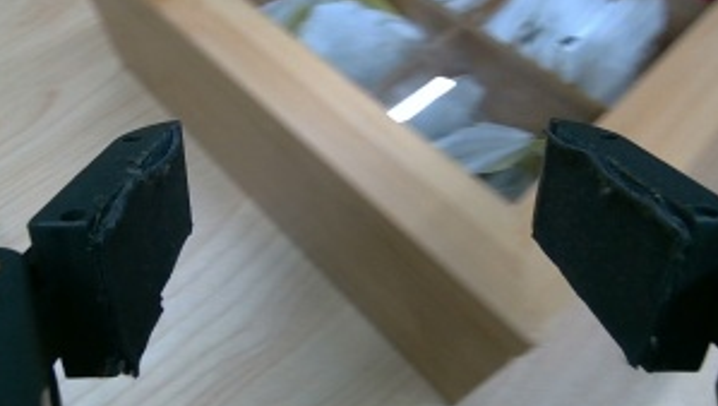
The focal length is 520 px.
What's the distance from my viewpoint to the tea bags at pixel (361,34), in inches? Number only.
7.1
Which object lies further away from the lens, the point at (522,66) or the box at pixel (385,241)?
point at (522,66)
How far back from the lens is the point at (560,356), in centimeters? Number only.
19.9
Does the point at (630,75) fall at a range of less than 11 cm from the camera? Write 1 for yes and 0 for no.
0
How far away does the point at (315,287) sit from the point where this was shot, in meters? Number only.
0.207
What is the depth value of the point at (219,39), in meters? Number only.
0.158
